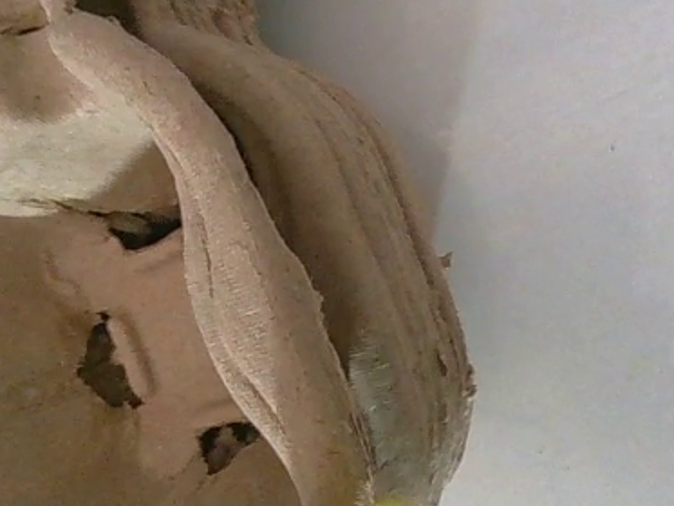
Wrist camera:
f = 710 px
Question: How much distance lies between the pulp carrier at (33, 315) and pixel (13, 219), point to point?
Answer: Close to 20 mm.

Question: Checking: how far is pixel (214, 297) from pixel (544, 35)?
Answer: That's roughly 111 mm.

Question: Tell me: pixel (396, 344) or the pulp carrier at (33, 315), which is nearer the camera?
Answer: Pixel (396, 344) is closer.

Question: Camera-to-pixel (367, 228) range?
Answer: Close to 110 mm.

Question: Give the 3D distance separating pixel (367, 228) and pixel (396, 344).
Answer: My estimate is 18 mm.

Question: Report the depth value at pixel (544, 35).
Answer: It's 167 mm away.

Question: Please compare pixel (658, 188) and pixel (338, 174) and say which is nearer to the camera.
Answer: That would be pixel (338, 174).

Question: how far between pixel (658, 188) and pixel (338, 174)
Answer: About 91 mm, straight-line.

